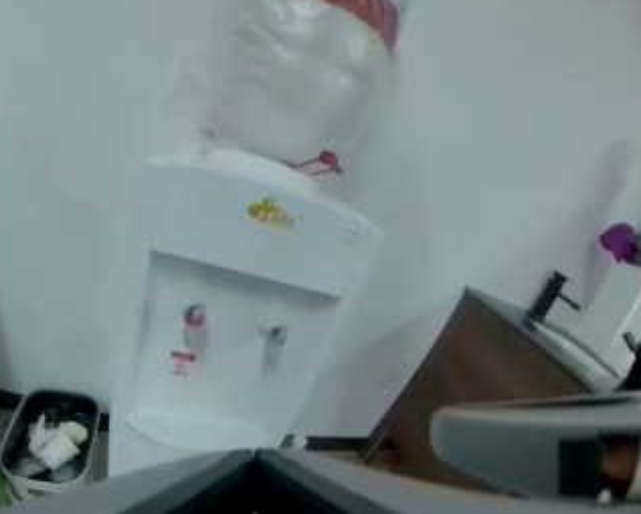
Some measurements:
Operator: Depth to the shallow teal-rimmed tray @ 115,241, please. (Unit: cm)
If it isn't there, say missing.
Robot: missing
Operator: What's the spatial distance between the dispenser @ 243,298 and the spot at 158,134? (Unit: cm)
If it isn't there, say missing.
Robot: roughly 32.5 centimetres
